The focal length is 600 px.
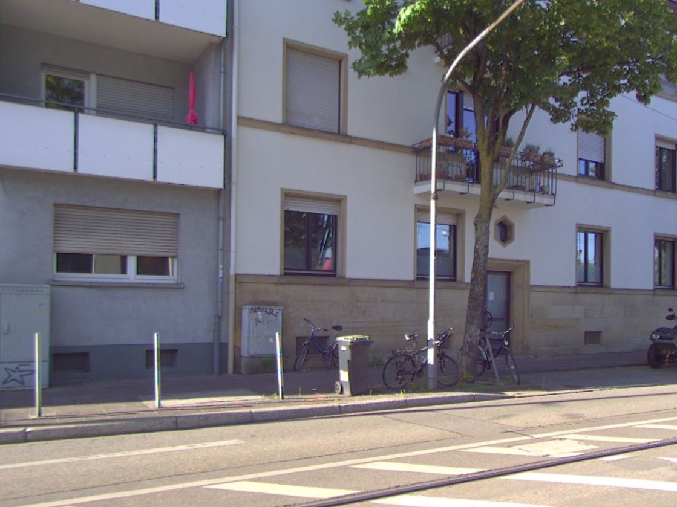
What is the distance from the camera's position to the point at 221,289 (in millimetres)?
11902

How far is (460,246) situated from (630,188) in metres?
7.24

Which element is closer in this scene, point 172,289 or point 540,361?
point 172,289

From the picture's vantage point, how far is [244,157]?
12364 millimetres

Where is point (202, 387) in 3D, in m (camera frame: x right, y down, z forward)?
(-2.16, 2.06, 9.45)

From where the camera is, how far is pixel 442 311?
1464 cm

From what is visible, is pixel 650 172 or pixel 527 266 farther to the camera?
pixel 650 172

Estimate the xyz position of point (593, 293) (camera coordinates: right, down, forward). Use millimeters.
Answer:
(7572, 1151, 17477)

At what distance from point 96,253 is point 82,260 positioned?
27cm

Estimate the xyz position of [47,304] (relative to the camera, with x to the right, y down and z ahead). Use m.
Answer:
(-5.02, 0.85, 10.38)

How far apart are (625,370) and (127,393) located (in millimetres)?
10842

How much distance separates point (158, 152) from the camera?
11.1 m

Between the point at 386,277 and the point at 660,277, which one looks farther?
the point at 660,277

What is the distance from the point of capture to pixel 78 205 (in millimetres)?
10872

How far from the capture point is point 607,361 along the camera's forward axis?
1493cm

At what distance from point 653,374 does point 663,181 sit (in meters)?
9.81

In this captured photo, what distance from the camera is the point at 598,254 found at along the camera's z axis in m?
17.9

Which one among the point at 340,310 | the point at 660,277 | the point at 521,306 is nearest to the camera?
the point at 340,310

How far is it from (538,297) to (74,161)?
1193cm

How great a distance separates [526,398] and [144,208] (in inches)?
298

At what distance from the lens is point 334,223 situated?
13415mm

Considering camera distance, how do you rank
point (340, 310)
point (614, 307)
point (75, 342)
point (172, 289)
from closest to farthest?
point (75, 342) < point (172, 289) < point (340, 310) < point (614, 307)

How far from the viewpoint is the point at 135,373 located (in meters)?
11.0
